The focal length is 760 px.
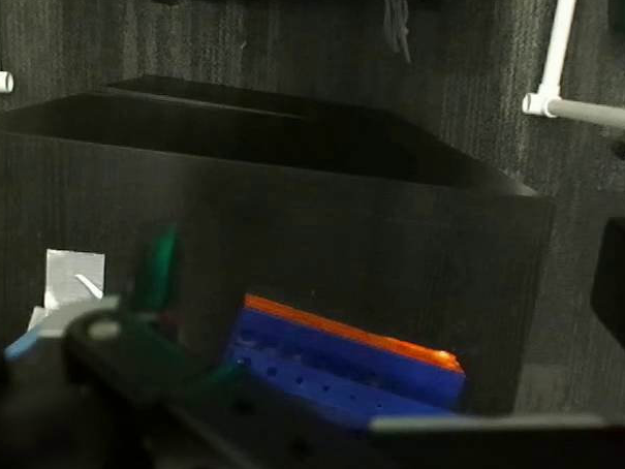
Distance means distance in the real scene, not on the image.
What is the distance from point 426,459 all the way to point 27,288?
0.650 m

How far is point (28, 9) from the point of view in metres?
1.519

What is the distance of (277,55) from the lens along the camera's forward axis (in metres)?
1.539

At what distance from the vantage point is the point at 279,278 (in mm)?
663

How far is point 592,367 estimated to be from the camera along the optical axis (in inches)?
65.83

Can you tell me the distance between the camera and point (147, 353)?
0.347 feet

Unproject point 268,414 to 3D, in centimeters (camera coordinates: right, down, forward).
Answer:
(-0.5, 2.1, 8.7)

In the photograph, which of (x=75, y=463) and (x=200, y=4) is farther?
(x=200, y=4)

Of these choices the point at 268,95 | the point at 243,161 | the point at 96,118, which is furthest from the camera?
the point at 268,95

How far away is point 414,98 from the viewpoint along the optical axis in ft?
5.103

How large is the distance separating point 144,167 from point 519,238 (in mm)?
323

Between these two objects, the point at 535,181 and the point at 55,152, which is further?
the point at 535,181

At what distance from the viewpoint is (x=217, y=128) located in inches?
33.41

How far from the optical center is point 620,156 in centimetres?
157.9

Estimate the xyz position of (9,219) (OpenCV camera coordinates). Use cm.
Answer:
(-27.4, -1.4, 67.0)

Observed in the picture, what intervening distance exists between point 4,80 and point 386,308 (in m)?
1.160

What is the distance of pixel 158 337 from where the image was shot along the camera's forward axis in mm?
111

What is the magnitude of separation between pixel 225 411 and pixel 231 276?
57.6 centimetres

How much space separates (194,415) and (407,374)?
47.3 cm

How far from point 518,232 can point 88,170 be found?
14.62 inches

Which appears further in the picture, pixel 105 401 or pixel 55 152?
pixel 55 152

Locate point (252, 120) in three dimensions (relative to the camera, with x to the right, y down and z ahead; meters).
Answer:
(-0.079, -0.150, 0.989)

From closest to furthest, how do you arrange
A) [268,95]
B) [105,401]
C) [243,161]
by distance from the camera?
[105,401], [243,161], [268,95]
